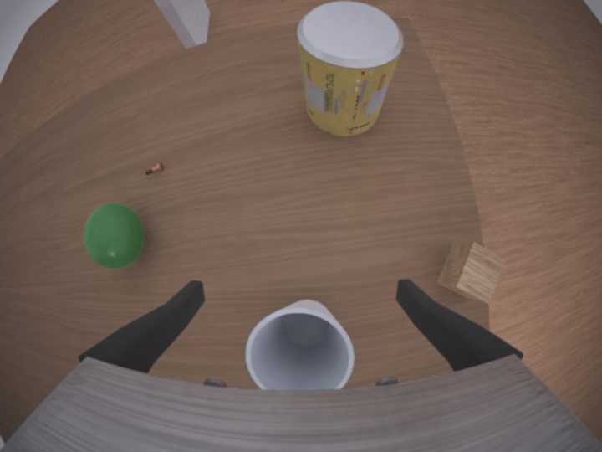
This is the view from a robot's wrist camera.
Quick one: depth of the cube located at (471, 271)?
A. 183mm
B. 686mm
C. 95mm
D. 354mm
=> A.
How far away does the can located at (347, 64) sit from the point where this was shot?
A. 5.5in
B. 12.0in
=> A.
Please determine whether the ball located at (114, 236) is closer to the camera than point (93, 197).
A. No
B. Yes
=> B.
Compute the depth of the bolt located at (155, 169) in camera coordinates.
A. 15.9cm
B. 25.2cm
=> B.
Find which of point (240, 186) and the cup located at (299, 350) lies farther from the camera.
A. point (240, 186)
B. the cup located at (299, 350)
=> A.
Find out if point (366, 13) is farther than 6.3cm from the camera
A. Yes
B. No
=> A.
